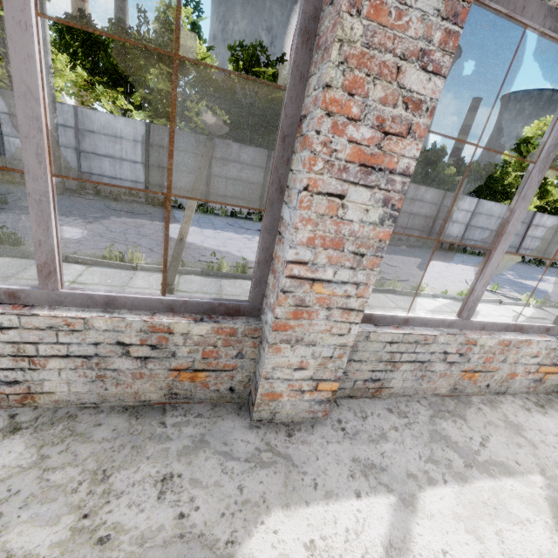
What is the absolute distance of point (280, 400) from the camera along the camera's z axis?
1.99 meters

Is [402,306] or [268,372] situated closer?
[268,372]

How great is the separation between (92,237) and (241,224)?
6.80m

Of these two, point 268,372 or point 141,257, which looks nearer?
point 268,372

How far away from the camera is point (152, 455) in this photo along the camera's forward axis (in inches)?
66.1

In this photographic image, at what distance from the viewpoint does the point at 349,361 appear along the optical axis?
226 cm

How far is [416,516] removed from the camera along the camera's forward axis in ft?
5.43

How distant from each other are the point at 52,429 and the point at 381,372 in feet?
7.79

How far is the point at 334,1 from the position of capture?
1.25 meters

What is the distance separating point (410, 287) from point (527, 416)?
7.17 metres

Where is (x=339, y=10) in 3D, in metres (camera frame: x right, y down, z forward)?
(0.26, -1.14, 1.18)

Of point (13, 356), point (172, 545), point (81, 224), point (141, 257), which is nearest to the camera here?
point (172, 545)

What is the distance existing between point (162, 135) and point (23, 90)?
14.5 m

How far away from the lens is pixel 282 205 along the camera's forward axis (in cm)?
175

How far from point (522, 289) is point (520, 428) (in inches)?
547

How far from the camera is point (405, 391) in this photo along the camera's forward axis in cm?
258

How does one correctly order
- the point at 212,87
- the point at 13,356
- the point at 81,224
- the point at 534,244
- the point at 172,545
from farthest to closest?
the point at 534,244, the point at 212,87, the point at 81,224, the point at 13,356, the point at 172,545

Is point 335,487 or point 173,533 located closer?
point 173,533

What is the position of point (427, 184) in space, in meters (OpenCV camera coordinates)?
(11.83, -7.53, 22.20)

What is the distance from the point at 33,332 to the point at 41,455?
69 cm

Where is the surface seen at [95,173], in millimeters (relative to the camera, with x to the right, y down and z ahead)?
(-9055, -5184, 13766)

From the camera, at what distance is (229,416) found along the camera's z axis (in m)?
2.04

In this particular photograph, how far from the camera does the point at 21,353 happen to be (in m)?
1.65
